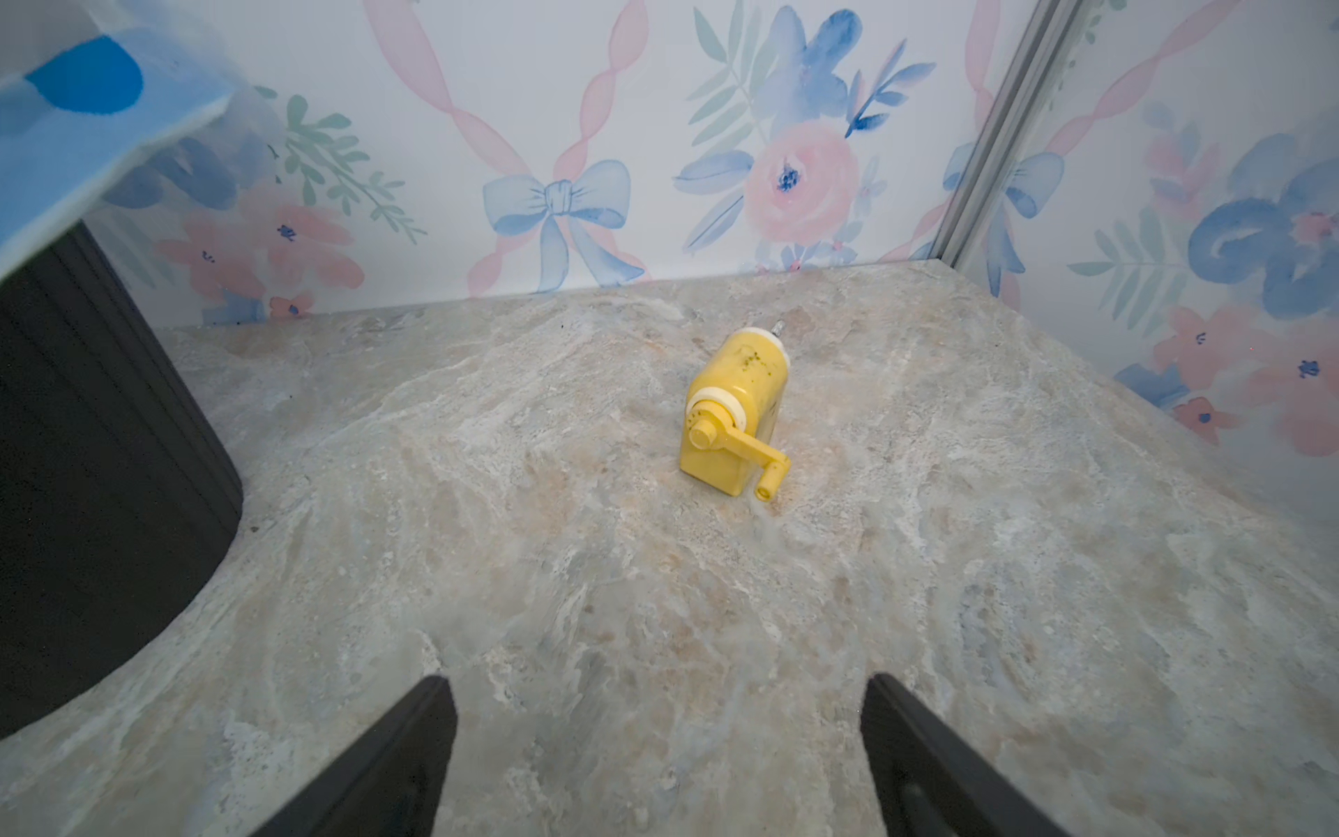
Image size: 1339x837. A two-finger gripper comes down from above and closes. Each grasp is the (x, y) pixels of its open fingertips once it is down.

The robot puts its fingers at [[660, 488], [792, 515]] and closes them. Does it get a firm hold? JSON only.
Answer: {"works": false, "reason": "off_balance"}

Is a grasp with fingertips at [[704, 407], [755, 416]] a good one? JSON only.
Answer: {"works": false, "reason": "too_narrow"}

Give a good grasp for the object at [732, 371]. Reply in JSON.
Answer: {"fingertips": [[667, 412], [787, 432]]}

